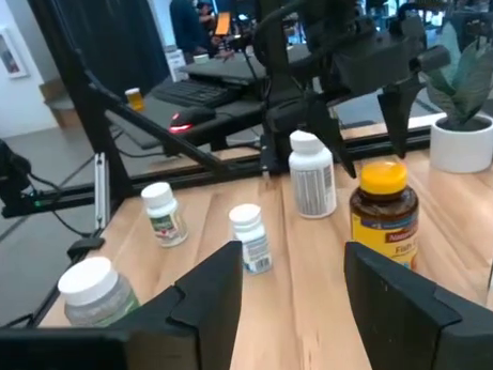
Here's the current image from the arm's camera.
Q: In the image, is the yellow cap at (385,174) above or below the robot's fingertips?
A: above
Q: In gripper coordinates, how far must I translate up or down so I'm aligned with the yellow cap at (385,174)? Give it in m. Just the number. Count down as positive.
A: 0.048
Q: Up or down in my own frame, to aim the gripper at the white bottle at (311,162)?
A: down
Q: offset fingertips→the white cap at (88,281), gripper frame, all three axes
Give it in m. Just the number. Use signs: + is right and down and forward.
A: [-0.174, 0.131, 0.173]
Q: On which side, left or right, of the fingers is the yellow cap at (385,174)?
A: right
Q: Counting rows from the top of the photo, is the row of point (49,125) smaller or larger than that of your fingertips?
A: smaller
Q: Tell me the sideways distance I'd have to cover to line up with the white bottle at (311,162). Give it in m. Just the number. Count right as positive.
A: 0.055
